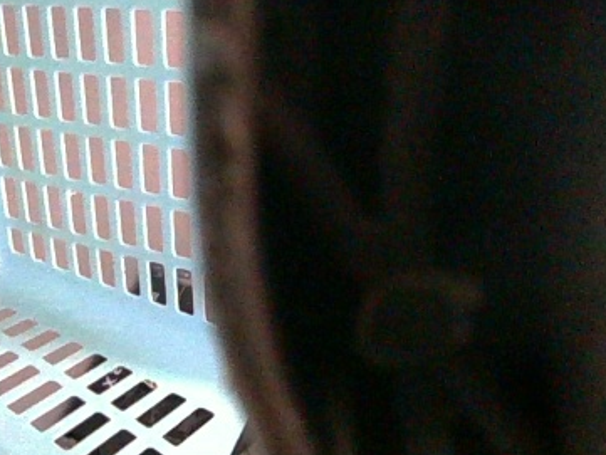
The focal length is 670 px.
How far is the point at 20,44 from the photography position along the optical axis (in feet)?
0.927

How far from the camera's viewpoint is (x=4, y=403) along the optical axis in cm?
25.5

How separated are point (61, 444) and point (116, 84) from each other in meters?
0.142

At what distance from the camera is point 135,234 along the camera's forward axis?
0.952ft

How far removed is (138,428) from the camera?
249mm

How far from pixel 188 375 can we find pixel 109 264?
2.63 inches

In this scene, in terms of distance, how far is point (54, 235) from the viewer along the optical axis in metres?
0.313

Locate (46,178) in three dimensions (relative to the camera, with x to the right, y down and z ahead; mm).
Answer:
(-119, -23, 303)

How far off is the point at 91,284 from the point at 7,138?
0.258 ft

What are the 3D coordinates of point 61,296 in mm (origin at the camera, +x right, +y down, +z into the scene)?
(-116, 33, 314)

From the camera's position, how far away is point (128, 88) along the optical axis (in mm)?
266

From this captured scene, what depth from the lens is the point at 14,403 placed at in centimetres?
25.6

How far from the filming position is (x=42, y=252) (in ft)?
1.049

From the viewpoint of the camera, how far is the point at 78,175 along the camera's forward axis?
294 mm

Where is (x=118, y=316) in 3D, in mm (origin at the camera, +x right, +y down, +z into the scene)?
(-85, 41, 302)
